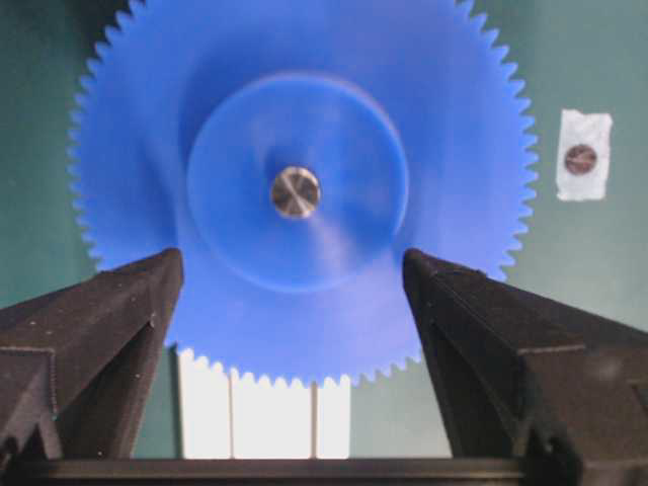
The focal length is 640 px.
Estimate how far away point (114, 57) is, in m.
0.17
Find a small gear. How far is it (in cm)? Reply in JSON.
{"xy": [299, 182], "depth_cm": 15.3}
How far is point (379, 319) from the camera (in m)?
0.18
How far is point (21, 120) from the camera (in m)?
0.23
